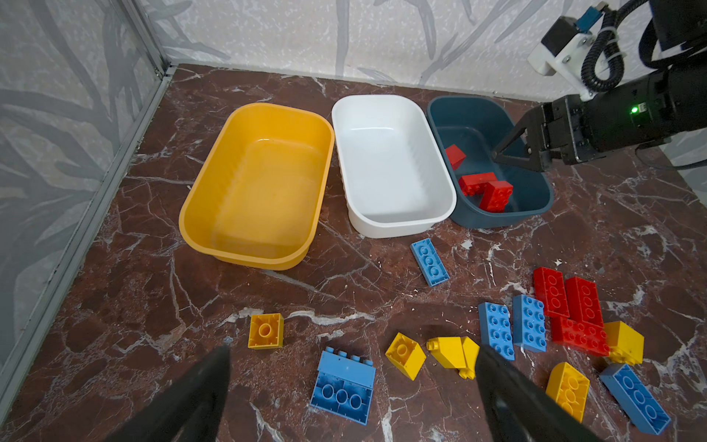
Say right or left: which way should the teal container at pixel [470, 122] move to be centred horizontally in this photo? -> left
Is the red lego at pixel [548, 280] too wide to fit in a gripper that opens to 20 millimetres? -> Yes.
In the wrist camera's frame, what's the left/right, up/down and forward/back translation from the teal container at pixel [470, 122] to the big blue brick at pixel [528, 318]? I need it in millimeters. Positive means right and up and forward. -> (+1, -316, -169)
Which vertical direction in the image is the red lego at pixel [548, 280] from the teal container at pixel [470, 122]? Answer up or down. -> down
